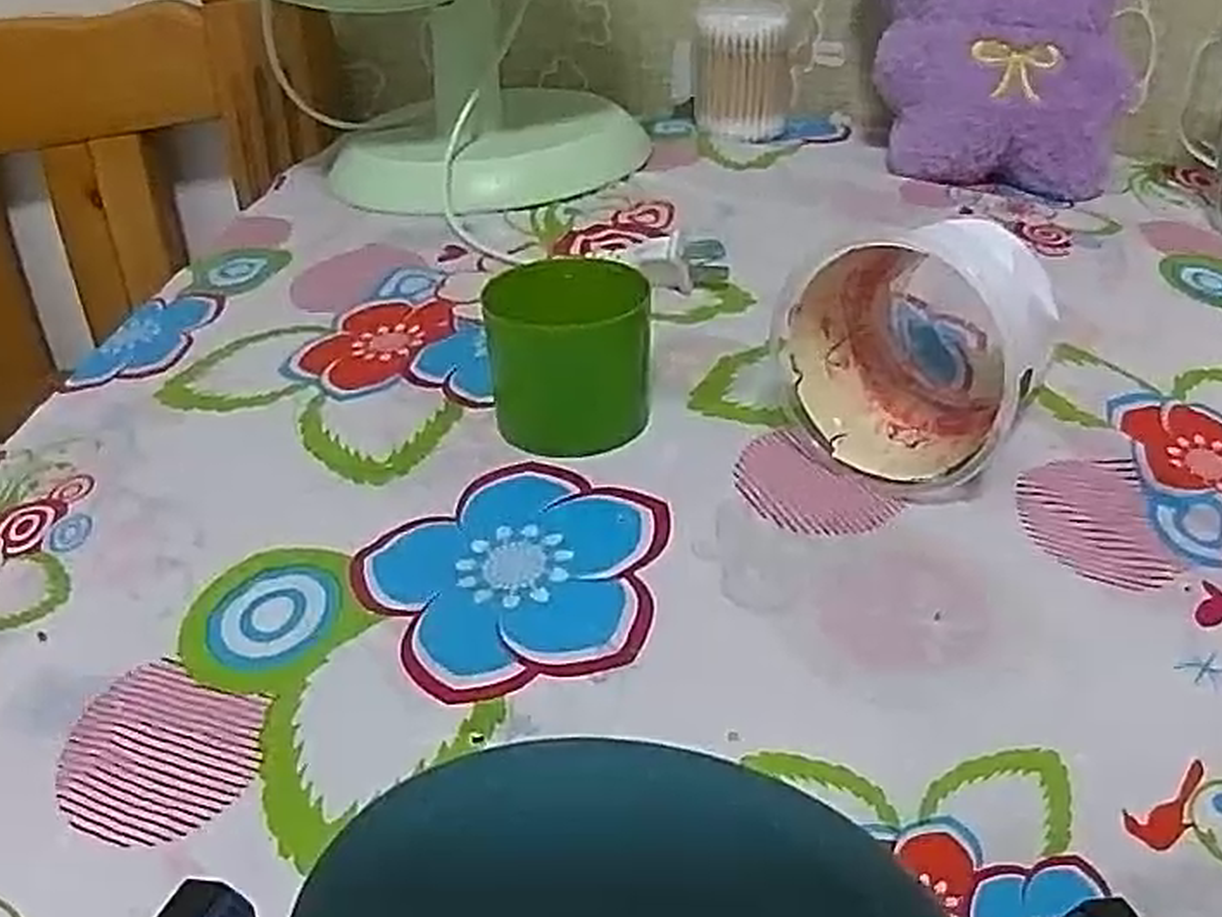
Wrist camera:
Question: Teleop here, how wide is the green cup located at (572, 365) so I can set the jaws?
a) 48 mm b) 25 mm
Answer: a)

